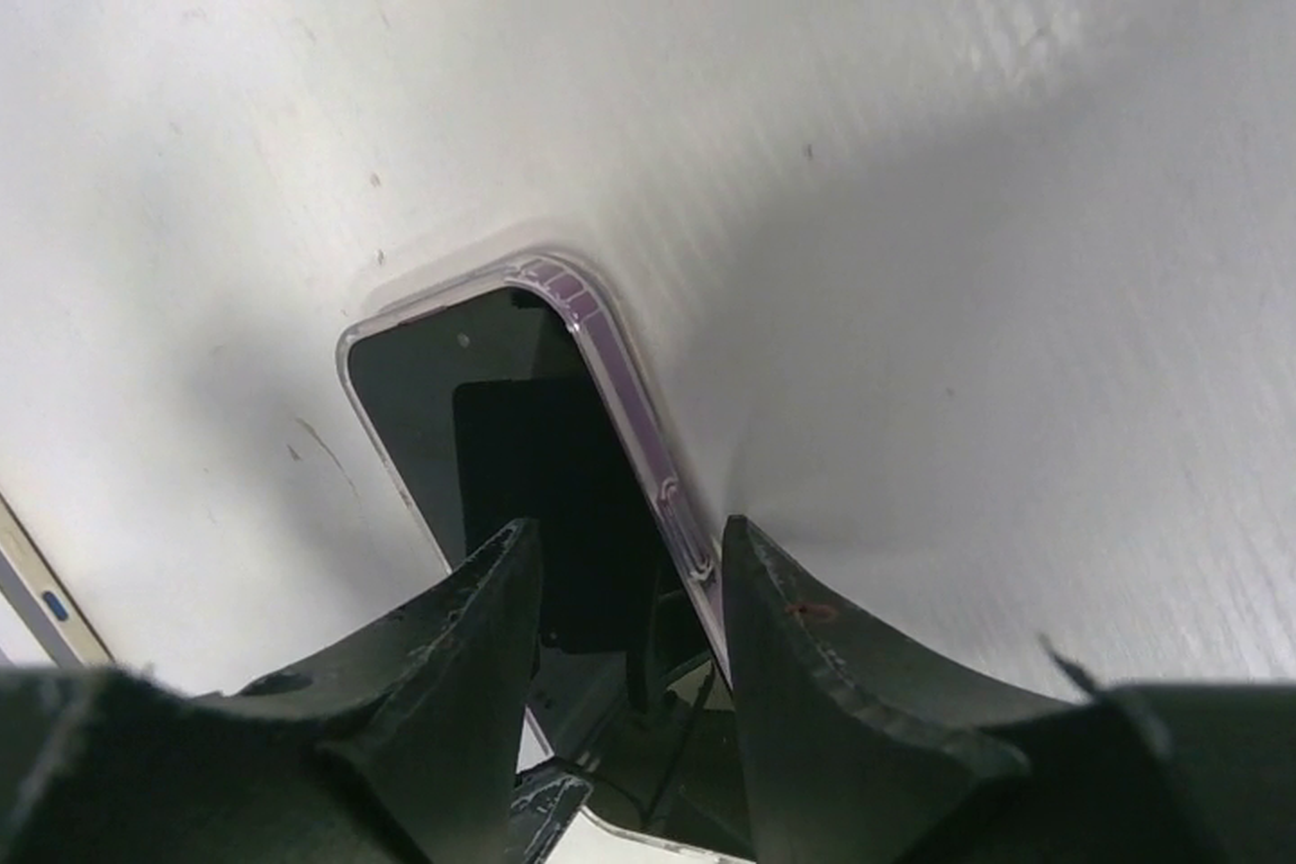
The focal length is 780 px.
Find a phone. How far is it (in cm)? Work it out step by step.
Position in the image: (490, 373)
Opposite edges: (444, 282), (653, 671)
Span in the image = √((653 - 444)² + (671 - 282)²) = 442 px
Physical span ≈ 9.7 cm
Distance = focal length × physical span / span in the image = 780 × 9.7 / 442 = 17.1 cm
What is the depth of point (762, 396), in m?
0.14
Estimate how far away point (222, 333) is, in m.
0.22
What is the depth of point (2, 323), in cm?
30.7
